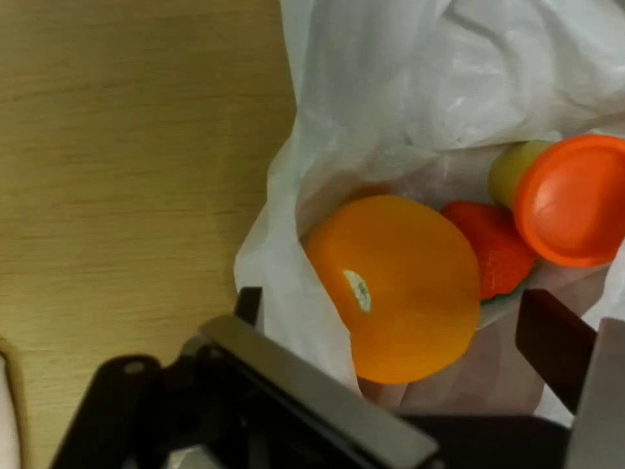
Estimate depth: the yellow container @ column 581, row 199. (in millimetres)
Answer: 187 millimeters
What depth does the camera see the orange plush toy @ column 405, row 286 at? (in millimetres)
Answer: 185 millimeters
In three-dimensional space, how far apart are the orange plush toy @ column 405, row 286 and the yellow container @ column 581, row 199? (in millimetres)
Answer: 76 millimeters
